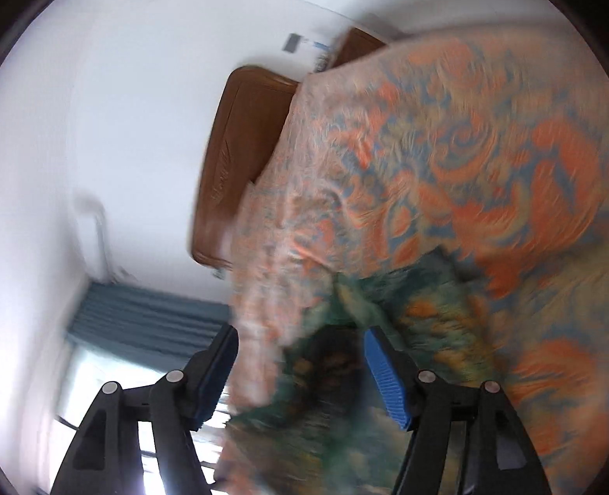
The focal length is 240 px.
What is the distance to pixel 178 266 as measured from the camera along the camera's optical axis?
2274mm

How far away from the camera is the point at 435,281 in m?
0.188

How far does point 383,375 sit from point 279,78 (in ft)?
6.058

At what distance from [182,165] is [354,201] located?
1837mm

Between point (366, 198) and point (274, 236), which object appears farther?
point (274, 236)

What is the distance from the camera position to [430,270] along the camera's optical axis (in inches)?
7.67

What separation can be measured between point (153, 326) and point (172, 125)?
1946mm

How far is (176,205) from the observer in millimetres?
1915

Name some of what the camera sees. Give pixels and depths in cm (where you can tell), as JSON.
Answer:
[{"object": "bright window", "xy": [90, 376]}, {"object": "blue curtain", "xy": [149, 318], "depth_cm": 211.1}]

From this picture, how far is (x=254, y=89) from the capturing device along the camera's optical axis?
1.428 m

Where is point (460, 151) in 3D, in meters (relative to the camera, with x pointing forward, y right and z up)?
(0.197, 0.161, 0.103)

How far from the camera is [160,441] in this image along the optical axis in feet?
0.129

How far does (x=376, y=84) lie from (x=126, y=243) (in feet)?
8.510

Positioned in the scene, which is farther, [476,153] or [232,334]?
[476,153]

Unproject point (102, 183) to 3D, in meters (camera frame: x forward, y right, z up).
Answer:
(1.618, -1.900, 0.644)

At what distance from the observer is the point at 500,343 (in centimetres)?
13.5

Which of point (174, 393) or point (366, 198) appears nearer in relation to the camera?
point (174, 393)

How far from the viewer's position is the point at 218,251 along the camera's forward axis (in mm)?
2091
